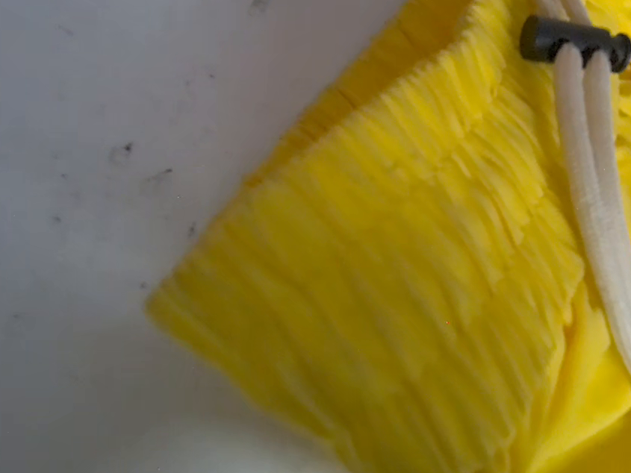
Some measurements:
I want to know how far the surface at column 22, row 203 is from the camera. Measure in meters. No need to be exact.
0.11 m.

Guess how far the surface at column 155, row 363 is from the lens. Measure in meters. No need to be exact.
0.11 m.

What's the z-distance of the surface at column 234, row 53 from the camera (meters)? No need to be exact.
0.12 m.

